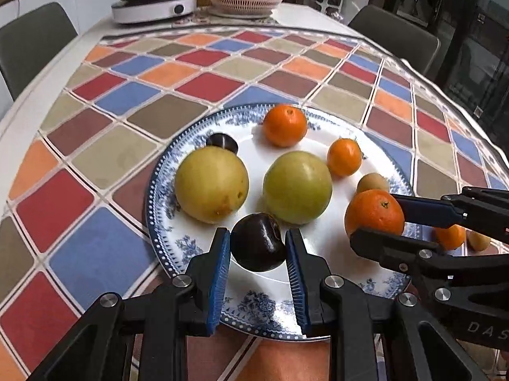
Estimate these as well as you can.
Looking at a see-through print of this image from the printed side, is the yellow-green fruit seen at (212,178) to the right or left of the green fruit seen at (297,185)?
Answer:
left
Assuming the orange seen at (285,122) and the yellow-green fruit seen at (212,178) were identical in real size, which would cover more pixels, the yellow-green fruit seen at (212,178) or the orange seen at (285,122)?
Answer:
the yellow-green fruit
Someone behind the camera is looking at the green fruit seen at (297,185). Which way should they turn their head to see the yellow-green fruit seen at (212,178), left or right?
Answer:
left
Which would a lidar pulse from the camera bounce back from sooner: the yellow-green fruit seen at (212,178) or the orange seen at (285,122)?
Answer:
the yellow-green fruit
